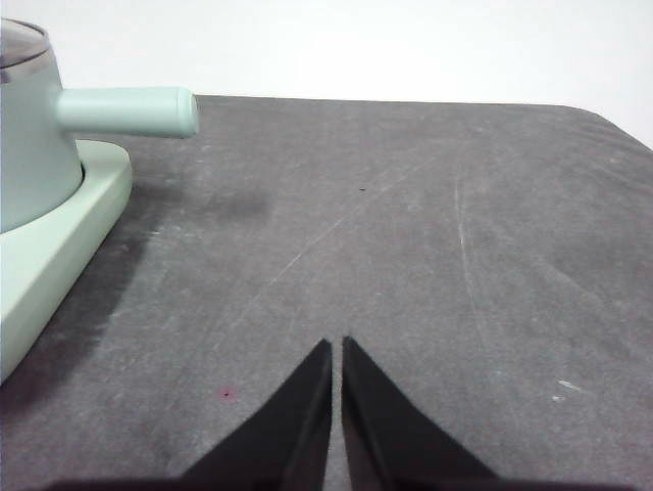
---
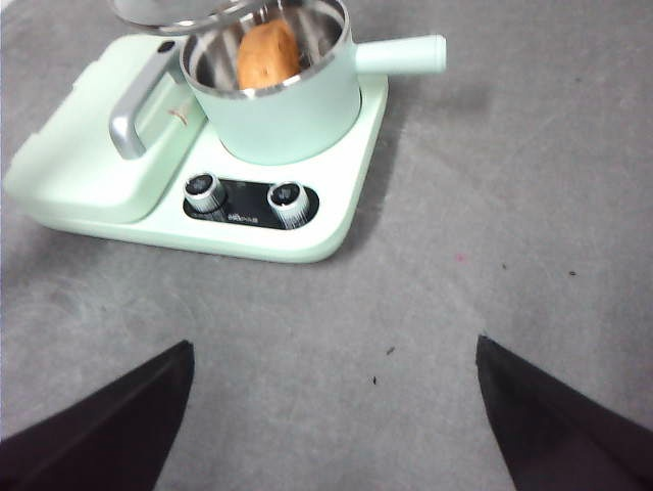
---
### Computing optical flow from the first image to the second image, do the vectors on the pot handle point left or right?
Right

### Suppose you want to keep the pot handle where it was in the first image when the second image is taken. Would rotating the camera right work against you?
No

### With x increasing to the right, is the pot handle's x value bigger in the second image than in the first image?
Yes

